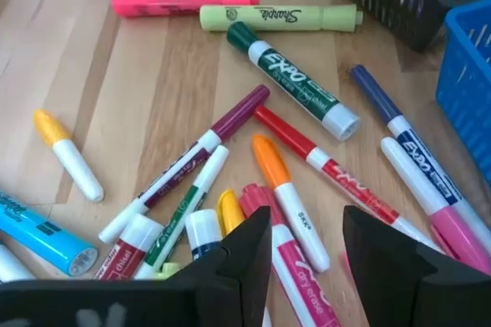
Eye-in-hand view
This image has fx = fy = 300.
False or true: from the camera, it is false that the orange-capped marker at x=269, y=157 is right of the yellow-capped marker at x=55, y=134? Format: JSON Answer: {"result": "false"}
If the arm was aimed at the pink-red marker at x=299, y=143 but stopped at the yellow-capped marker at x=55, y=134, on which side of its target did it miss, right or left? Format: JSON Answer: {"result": "left"}
